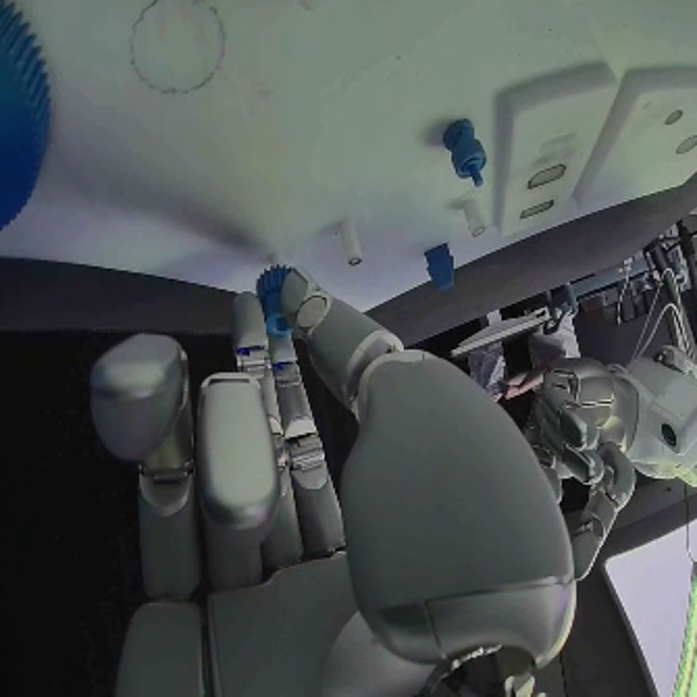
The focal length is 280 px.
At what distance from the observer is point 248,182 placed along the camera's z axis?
0.318ft

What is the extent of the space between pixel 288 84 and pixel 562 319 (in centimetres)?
167.1

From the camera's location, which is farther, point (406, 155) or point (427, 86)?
point (406, 155)

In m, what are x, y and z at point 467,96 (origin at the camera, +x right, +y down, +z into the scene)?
(0.043, -0.076, 0.085)

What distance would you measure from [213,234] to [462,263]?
8.36 inches

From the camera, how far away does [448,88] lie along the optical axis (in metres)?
0.081

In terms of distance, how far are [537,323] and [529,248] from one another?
145.2 cm

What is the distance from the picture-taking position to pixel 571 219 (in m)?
0.201

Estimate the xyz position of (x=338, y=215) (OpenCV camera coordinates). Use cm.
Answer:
(-0.5, -5.4, 13.6)

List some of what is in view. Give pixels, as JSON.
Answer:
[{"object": "small blue gear", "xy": [275, 292]}]

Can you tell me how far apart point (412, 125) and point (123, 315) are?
0.589 ft

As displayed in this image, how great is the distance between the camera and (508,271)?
0.317m

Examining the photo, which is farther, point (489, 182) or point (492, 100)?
point (489, 182)

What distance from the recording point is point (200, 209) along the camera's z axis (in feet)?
0.324

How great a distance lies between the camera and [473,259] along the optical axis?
0.240 metres

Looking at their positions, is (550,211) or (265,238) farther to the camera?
(550,211)

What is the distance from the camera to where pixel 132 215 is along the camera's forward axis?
0.084 m

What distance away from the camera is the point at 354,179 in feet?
0.382
